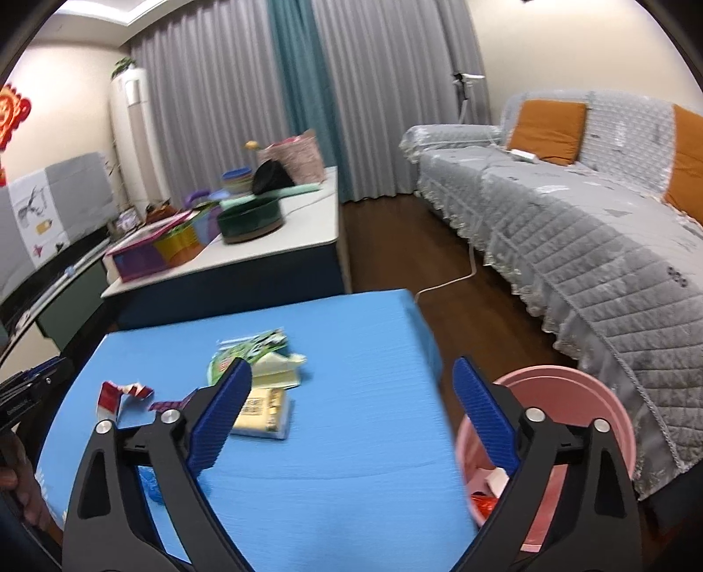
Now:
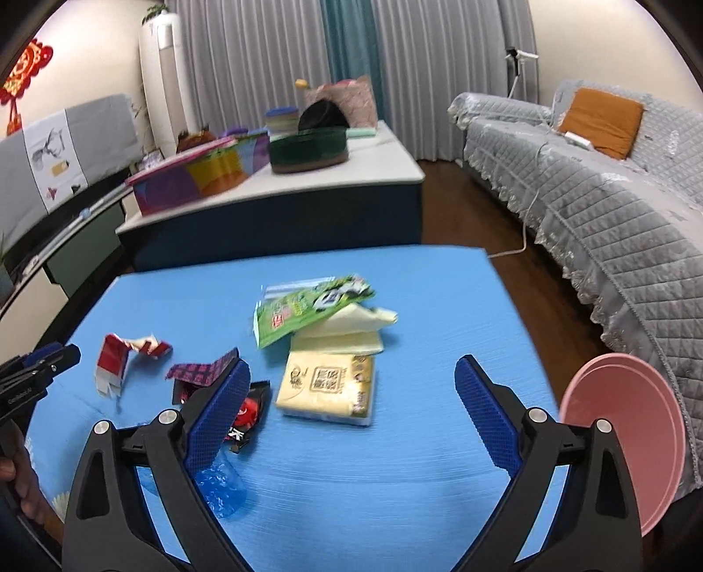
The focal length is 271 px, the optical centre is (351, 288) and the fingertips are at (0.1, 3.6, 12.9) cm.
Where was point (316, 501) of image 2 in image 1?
[247, 491]
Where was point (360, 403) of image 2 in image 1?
[272, 421]
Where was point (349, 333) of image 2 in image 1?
[270, 374]
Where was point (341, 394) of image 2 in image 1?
[260, 415]
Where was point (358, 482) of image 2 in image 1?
[278, 478]
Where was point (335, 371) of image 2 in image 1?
[257, 400]
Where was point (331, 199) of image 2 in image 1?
[266, 265]
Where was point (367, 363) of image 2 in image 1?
[280, 393]
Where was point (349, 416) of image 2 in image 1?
[266, 431]
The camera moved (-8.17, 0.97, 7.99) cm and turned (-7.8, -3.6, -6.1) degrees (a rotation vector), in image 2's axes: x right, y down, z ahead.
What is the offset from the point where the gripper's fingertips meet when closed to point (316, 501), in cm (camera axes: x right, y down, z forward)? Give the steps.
Same point in image 1: (247, 491)
Lens distortion: too large to triangulate
Estimated depth ≈ 14.5 cm
Right of the camera ≈ -2.4 cm
Down from the camera ≈ 14.9 cm
Offset = (right, down, depth) − fingertips = (-2.4, 14.9, 14.5) − (0.1, 3.6, 12.9) = (-2.5, 11.3, 1.6) cm
If I closed now, would that point be between the fingertips? no
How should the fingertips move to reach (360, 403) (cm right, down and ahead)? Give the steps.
Same point in image 1: (272, 421)
Lens distortion: too large to triangulate
Estimated depth ≈ 18.0 cm
Right of the camera ≈ 0.6 cm
Down from the camera ≈ 8.1 cm
Offset = (right, down, depth) − fingertips = (0.6, 8.1, 18.0) − (0.1, 3.6, 12.9) = (0.5, 4.5, 5.1) cm
If I closed now, would that point be between the fingertips? no
